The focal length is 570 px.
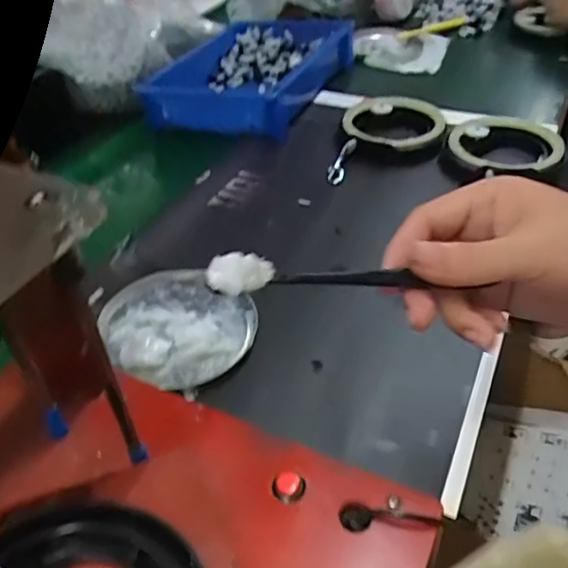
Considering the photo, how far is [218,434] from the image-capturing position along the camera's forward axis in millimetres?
342

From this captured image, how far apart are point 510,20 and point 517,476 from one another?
77.6 cm

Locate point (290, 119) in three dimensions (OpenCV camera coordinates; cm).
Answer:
(0.8, -20.1, 69.7)

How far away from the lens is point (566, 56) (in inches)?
37.59

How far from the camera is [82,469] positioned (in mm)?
330

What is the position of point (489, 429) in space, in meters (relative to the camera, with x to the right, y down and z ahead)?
(0.391, 0.276, 1.083)

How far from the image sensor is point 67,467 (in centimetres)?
32.9

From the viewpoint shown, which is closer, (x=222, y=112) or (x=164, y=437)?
(x=164, y=437)

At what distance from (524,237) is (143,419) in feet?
0.797

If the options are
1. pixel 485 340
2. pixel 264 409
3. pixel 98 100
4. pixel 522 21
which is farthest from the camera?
pixel 522 21

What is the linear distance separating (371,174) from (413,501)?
1.394 ft

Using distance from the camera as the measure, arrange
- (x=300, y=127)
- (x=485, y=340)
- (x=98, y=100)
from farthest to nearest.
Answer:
1. (x=98, y=100)
2. (x=300, y=127)
3. (x=485, y=340)

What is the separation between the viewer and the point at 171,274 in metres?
0.517

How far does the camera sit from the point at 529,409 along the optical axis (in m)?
1.055

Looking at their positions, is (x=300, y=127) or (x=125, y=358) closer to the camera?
(x=125, y=358)

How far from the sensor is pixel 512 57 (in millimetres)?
1016

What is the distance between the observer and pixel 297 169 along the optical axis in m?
0.645

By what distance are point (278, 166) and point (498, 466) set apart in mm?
710

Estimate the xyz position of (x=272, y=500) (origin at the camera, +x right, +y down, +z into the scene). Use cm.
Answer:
(-0.6, 11.9, 31.2)

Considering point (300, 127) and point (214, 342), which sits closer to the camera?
point (214, 342)

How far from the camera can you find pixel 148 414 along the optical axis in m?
0.356

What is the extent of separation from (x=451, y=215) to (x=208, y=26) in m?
0.845
